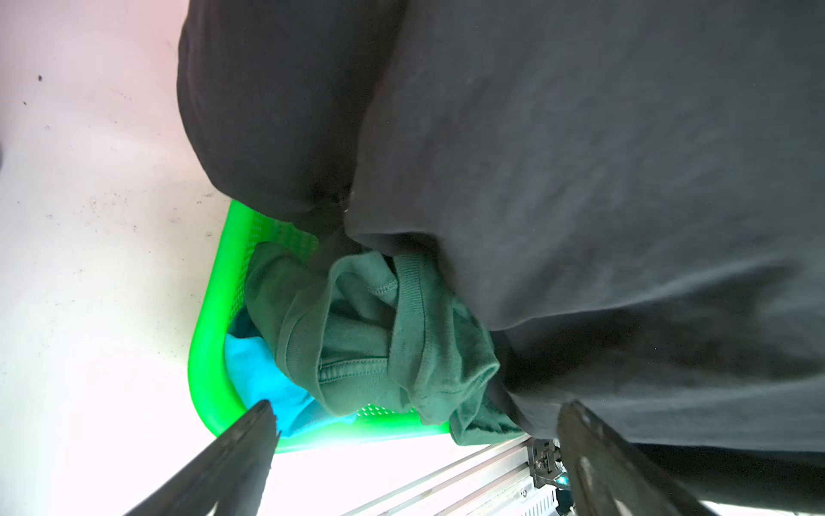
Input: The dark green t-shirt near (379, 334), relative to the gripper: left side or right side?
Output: Left
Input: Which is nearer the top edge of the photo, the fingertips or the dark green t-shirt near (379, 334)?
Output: The dark green t-shirt near (379, 334)
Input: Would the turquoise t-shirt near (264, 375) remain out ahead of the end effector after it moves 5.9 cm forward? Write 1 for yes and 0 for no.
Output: 1
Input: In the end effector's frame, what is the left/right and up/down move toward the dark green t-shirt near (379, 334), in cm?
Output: Left 2.3 cm, down 4.3 cm
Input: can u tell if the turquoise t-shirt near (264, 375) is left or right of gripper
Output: Left
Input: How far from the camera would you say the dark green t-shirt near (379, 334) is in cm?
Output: 19.1 cm
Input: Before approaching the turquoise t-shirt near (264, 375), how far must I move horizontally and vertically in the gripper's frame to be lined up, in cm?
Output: Left 10.8 cm, down 7.8 cm
